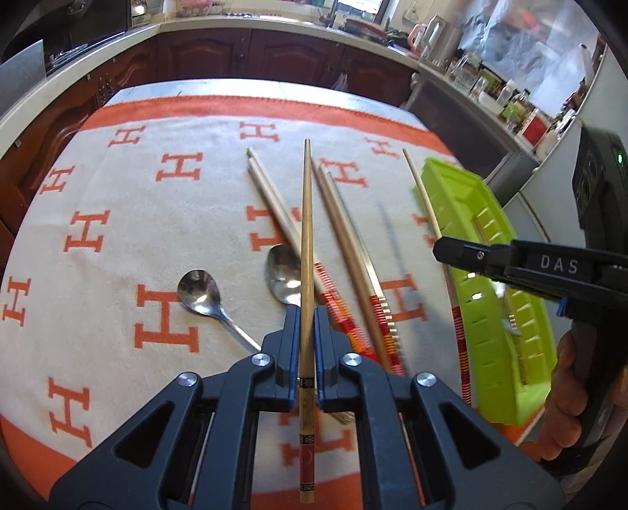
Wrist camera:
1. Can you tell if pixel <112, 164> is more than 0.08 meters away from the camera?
yes
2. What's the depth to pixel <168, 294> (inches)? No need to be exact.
6 inches from the camera.
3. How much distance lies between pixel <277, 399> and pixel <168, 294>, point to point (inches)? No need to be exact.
The distance is about 4 inches.
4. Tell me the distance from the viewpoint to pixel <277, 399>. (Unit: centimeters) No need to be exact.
Its depth is about 7 centimeters.
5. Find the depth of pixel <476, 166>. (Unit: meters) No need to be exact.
That's 0.63 meters.
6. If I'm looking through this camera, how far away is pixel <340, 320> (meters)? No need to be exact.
That's 0.15 meters.
